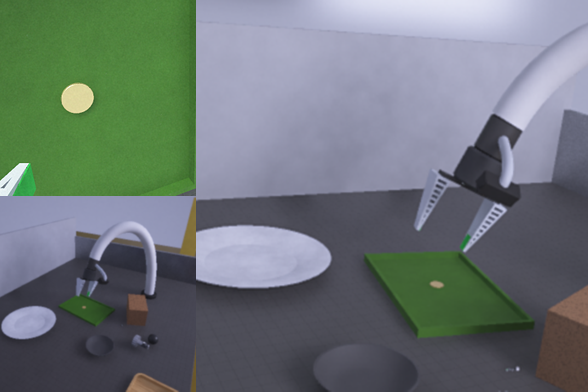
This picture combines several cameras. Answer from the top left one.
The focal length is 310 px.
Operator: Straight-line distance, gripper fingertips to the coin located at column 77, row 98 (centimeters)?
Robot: About 6.8 cm.
